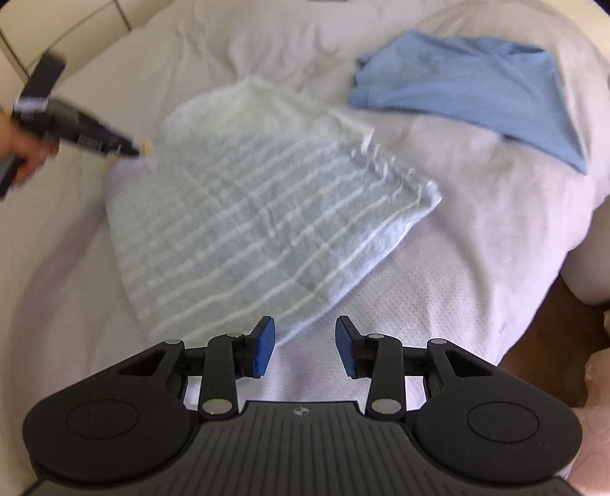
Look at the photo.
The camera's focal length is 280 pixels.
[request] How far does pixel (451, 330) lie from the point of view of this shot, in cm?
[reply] About 18.3 cm
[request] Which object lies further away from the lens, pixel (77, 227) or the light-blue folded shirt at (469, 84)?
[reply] Pixel (77, 227)
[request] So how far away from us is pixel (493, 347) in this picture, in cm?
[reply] About 17.9 cm
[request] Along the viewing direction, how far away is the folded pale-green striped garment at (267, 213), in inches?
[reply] About 8.9 in
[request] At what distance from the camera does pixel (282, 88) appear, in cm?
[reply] About 30.8 cm
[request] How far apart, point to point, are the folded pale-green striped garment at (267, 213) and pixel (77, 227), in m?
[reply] About 0.303 m
